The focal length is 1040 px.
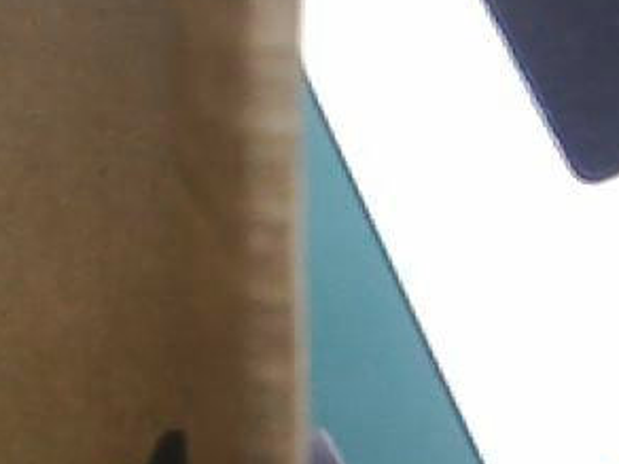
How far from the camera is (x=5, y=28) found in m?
0.164

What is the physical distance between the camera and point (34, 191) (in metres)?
0.170

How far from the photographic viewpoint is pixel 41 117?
0.167 m

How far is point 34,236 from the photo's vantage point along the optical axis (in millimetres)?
171

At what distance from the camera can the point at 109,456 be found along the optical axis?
17.7cm

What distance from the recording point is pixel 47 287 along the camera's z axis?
17.3 cm

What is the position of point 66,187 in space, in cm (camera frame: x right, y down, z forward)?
(-4.0, -0.7, 16.9)

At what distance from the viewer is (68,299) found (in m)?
0.173

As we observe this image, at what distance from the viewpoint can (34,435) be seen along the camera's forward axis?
176 millimetres

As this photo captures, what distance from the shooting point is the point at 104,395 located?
0.576 ft
